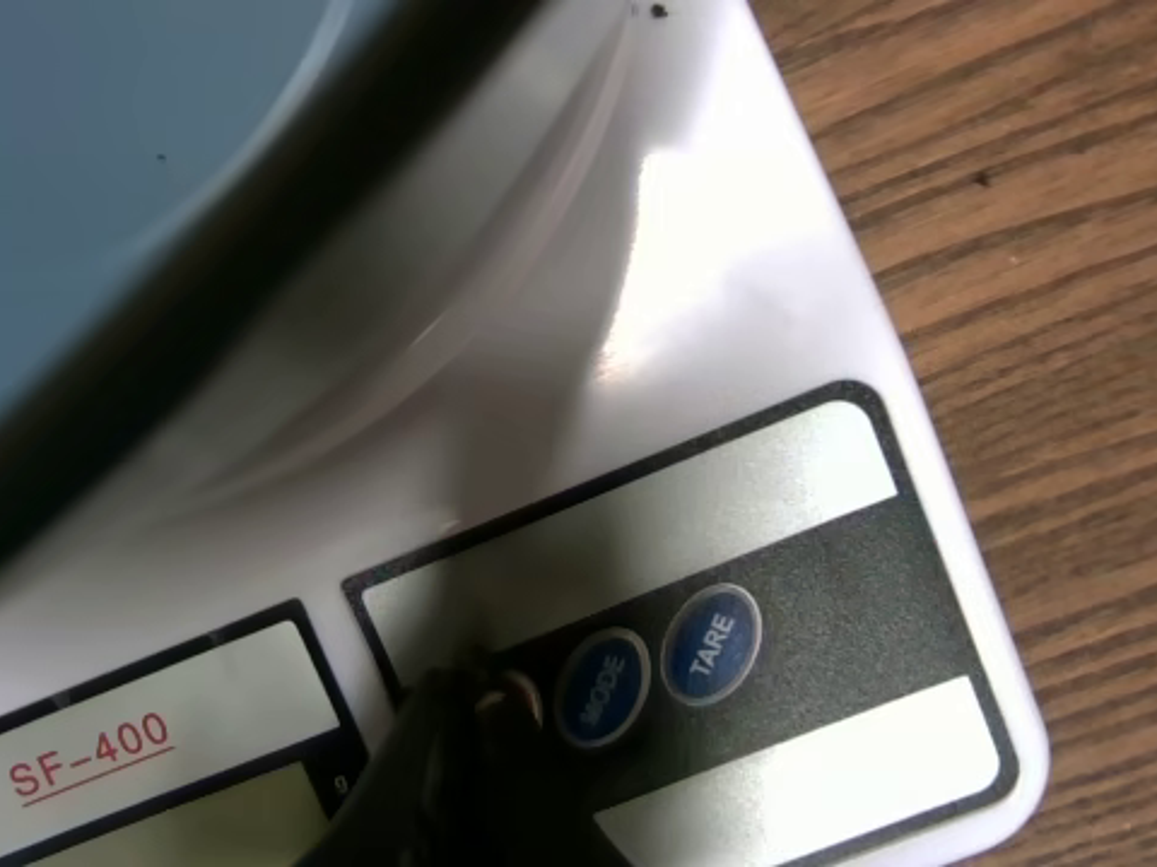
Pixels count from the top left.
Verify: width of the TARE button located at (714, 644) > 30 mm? No
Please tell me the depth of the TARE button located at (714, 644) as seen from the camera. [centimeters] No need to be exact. 10 cm
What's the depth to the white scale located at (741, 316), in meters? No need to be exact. 0.09 m
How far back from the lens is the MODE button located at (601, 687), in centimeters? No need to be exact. 10 cm
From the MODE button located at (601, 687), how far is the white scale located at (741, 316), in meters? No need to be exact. 0.05 m
